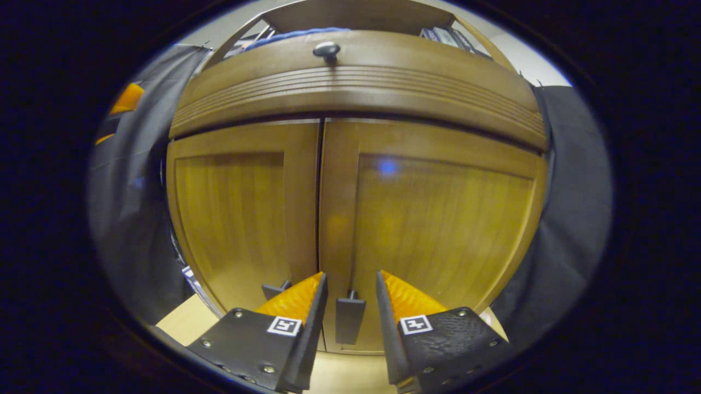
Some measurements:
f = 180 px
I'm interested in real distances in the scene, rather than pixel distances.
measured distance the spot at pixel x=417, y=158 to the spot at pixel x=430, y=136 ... 2.3 centimeters
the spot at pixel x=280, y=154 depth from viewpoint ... 13.4 centimeters
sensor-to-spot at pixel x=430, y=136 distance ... 11.7 centimeters
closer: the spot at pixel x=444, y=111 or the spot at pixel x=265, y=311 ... the spot at pixel x=265, y=311
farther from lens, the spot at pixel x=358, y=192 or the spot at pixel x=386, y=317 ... the spot at pixel x=358, y=192
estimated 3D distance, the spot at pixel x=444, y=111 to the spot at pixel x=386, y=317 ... 16.2 centimeters
